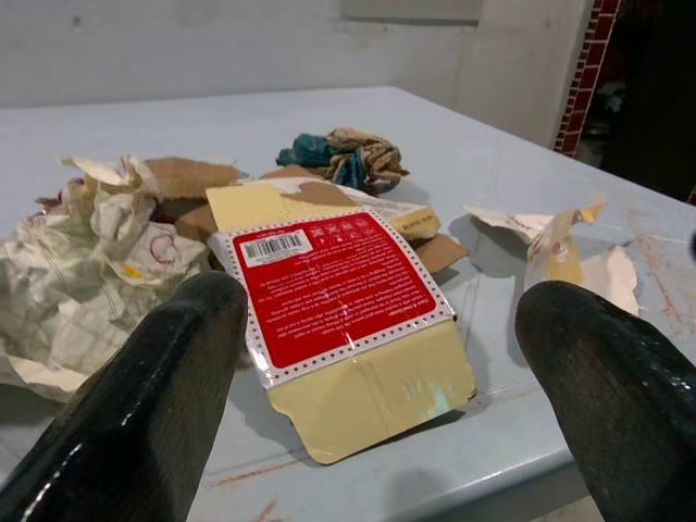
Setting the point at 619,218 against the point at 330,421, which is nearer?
the point at 330,421

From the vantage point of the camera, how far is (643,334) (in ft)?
0.234

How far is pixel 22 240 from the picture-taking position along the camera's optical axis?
205 mm

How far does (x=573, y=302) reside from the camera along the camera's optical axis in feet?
0.280

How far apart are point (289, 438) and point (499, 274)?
16.6 cm

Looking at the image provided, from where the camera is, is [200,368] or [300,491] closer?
[200,368]

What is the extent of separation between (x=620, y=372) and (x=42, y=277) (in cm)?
21.1

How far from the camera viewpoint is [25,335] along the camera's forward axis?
18.3 centimetres

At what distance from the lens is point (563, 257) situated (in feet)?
0.800

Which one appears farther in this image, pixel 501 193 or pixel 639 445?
pixel 501 193

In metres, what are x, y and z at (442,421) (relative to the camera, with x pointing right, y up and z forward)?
(0.037, -0.066, 0.179)

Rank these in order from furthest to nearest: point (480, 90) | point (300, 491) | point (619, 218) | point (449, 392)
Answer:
point (480, 90), point (619, 218), point (449, 392), point (300, 491)

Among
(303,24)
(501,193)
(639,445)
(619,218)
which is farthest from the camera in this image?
(303,24)

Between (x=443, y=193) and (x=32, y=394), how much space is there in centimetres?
31.8

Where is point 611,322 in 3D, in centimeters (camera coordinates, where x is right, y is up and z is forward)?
(4.5, -1.1, 7.5)

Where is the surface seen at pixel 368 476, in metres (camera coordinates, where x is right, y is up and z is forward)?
(0.006, -0.078, 0.158)

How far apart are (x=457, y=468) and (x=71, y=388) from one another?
139 millimetres

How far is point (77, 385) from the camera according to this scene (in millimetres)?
152

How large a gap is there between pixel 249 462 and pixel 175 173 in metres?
0.223

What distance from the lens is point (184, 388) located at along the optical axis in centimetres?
6.8

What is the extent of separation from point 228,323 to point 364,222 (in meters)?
0.153

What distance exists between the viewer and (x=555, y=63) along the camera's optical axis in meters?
0.982

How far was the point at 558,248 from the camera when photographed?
0.798 feet
